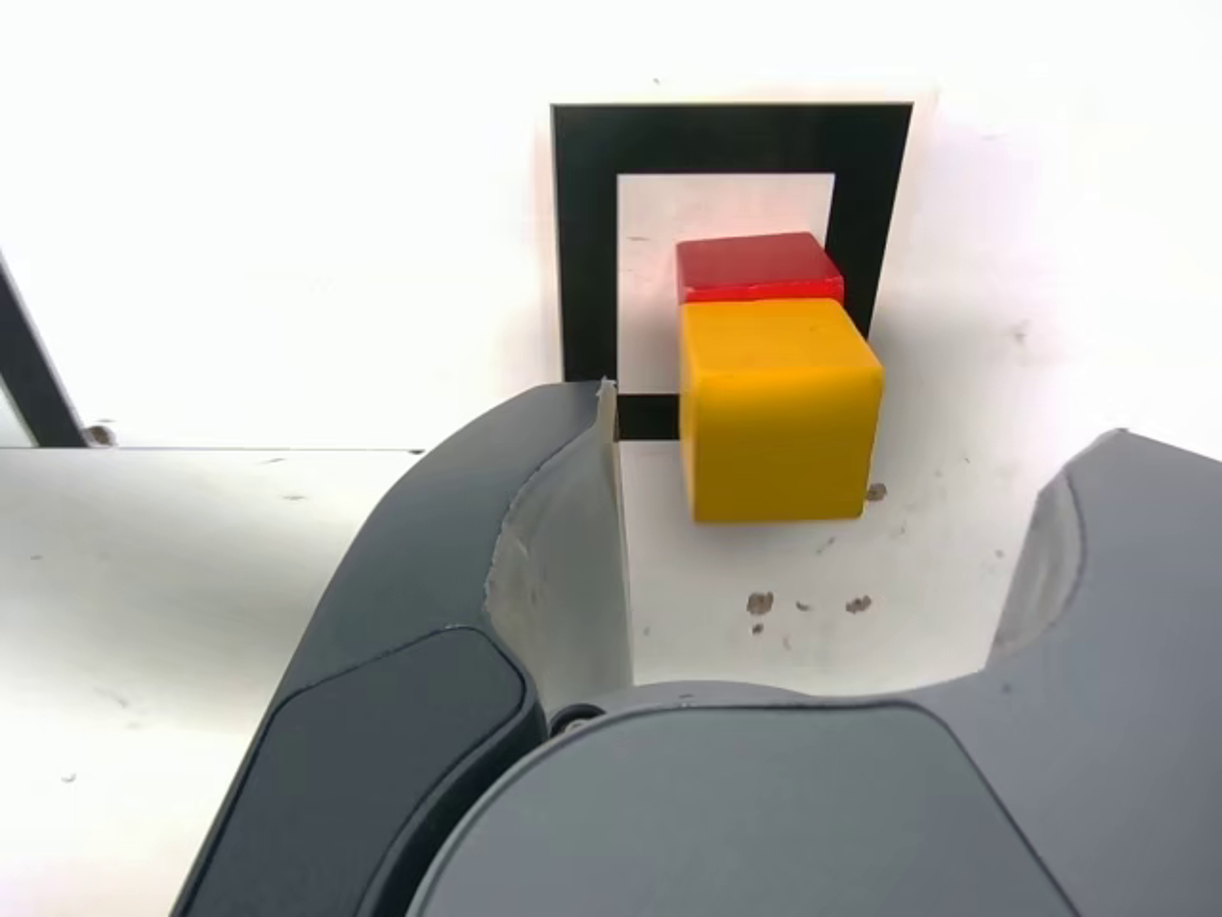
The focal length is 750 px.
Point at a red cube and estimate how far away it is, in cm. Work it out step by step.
Location: (758, 266)
Edge pixels: (678, 267), (833, 265)
Apparent size = √((833 − 678)² + (267 − 265)²) = 155 px
True size ≈ 4.1 cm
Depth = focal length × true size / apparent size = 750 × 4.1 / 155 = 19.8 cm
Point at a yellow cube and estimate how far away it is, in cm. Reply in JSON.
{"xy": [778, 411], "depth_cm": 16.0}
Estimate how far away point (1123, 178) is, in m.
0.209
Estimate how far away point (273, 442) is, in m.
0.260
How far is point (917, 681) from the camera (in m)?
0.322
